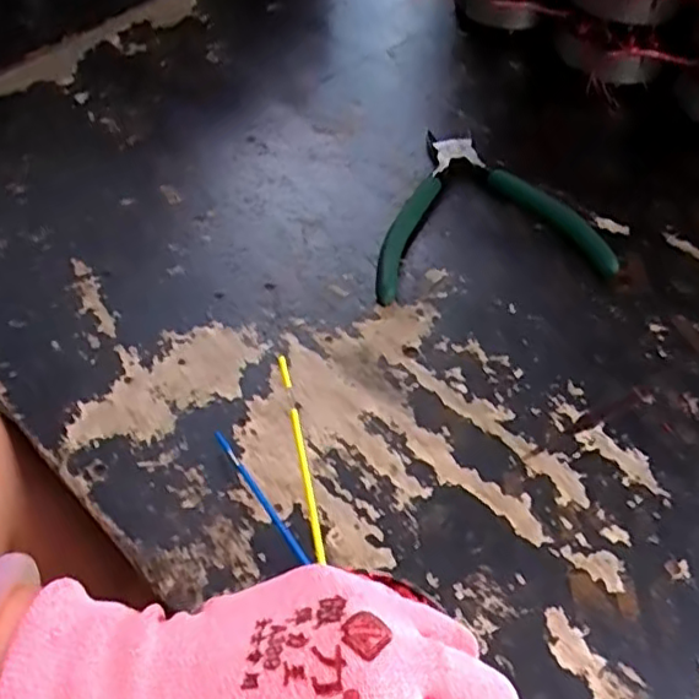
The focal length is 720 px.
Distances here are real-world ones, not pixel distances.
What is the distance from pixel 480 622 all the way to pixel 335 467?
0.303 ft

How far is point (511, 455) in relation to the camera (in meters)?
0.335

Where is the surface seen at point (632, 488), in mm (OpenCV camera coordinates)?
(128, 63, 323)

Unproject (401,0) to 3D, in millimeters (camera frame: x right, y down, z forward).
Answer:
(41, -273, 560)

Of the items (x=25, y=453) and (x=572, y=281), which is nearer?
(x=25, y=453)

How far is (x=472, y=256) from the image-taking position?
0.412 m

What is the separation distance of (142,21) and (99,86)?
0.081 meters

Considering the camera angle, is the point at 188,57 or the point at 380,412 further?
the point at 188,57

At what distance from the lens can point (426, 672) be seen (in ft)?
0.660

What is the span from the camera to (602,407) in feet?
1.143

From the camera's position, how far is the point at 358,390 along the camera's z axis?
14.18 inches

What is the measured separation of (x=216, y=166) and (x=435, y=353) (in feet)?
0.656

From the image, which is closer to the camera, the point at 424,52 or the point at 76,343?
the point at 76,343

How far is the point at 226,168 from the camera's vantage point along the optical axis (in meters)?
0.461

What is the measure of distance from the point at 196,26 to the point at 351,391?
1.162 ft

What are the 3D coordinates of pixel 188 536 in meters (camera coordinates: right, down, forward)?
(-0.071, 0.082, 0.314)

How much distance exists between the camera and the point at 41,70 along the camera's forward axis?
53.9 centimetres

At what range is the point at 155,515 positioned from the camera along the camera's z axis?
1.045 ft

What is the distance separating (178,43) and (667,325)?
397 millimetres

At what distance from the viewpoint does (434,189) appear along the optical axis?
441 mm

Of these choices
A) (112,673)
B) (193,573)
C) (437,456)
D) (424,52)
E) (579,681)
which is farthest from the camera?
(424,52)

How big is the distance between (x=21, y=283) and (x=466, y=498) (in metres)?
0.275

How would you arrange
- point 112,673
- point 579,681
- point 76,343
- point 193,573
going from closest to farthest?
1. point 112,673
2. point 579,681
3. point 193,573
4. point 76,343
